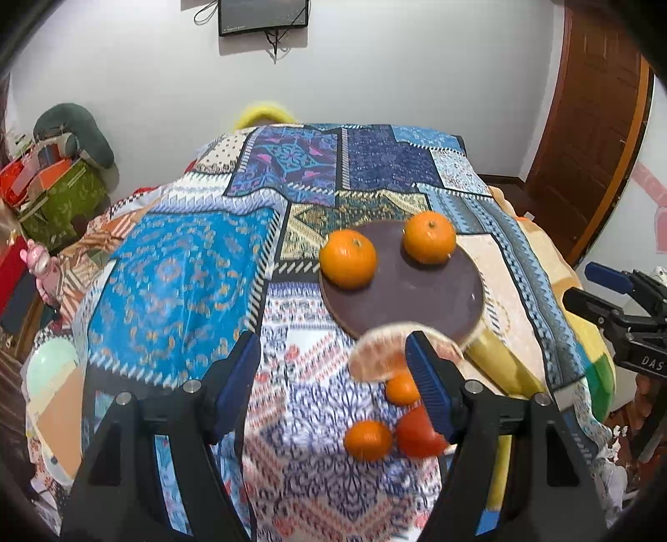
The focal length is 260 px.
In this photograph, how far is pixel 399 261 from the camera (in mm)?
314

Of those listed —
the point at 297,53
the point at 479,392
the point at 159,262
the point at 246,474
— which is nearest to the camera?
the point at 479,392

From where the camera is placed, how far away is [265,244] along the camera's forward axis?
30.7 cm

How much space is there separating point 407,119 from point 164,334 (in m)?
1.519

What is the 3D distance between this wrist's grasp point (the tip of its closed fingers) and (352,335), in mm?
114

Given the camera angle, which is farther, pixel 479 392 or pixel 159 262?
pixel 159 262

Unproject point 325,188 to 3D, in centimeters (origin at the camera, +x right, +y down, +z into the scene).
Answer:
(-1.5, -14.1, 43.2)

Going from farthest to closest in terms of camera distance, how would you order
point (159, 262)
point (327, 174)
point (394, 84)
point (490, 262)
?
1. point (394, 84)
2. point (327, 174)
3. point (490, 262)
4. point (159, 262)

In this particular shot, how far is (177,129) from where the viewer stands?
0.974m

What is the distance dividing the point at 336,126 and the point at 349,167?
0.196 meters

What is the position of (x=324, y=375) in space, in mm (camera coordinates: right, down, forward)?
(-9, 96, 218)

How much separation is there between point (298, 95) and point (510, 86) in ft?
4.765

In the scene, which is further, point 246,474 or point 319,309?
point 319,309

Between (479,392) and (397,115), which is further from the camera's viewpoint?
(397,115)

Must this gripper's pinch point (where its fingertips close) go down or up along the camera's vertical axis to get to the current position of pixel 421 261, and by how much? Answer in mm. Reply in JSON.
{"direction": "up", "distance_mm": 44}

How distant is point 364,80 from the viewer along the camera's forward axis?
104.6 cm

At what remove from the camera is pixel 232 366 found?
8.2 centimetres

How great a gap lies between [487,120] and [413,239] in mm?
1716

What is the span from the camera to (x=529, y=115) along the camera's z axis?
1288 millimetres

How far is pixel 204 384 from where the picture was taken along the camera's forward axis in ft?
0.228

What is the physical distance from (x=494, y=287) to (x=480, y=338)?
11.8 cm

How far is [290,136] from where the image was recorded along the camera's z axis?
51.0cm

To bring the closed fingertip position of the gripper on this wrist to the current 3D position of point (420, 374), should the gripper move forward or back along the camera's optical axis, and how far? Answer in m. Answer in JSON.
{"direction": "back", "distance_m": 0.042}

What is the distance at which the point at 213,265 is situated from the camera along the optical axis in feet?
0.902

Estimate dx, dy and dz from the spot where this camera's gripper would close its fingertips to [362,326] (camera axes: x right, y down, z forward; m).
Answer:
(0.028, 0.022, 0.115)

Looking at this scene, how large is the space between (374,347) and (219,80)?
130.0 cm

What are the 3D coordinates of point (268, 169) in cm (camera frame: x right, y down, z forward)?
(-11.0, -16.8, 39.8)
